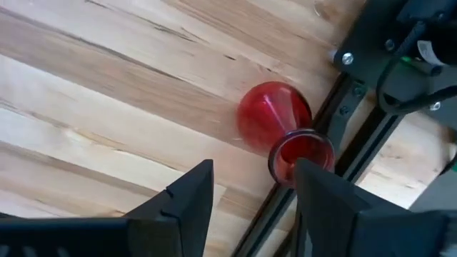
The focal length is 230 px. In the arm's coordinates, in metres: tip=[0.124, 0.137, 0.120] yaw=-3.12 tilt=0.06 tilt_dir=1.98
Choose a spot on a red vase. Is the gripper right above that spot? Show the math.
Red vase: at (273, 114)
Spot straight below the gripper: (241, 92)
Gap right in the image ~ 0.025 m
Gap up in the image ~ -0.007 m
Image right, in the arm's axes = (cos(yaw), sin(yaw)) = (cos(-3.12), sin(-3.12)) = (-1.000, -0.022)
Image up, in the arm's axes = (-sin(yaw), cos(yaw)) = (0.022, -1.000)
Move = gap right * image right + gap up * image up = 0.025 * (-1.000, -0.022) + (-0.007) * (0.022, -1.000) = (-0.025, 0.006) m
New position = tip + move = (0.124, 0.137) + (-0.025, 0.006) = (0.099, 0.143) m
Length of the move = sqrt((-0.025)**2 + 0.006**2) = 0.026 m
Lined up (within 0.02 m)? 0.026 >= 0.02, so no
